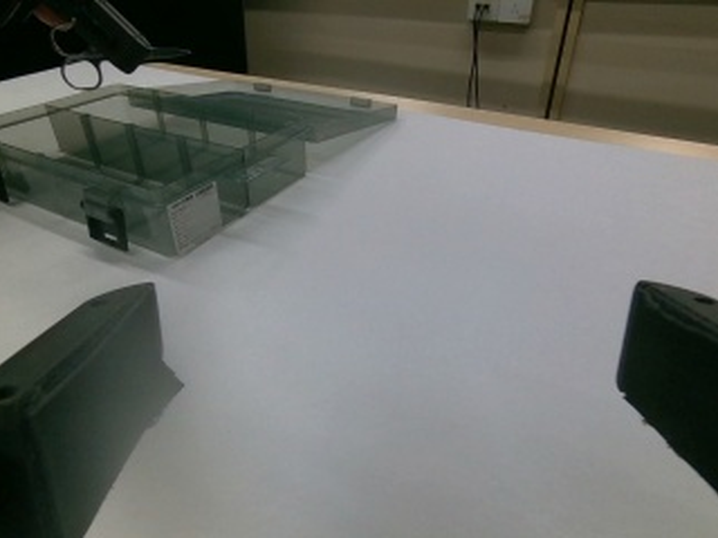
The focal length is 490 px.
[INFO] the box near x=140, y=158 distance from lens: 13 in
[INFO] nearer item, point x=295, y=359 vs point x=465, y=88: point x=295, y=359
[INFO] dist the box near x=140, y=158 to point x=425, y=433: 11 in
[INFO] point x=618, y=406 → point x=492, y=357 length: 2 in
[INFO] farther from viewpoint point x=425, y=433 vs point x=427, y=86: point x=427, y=86
[INFO] est. distance point x=373, y=377 to point x=427, y=86: 61 in
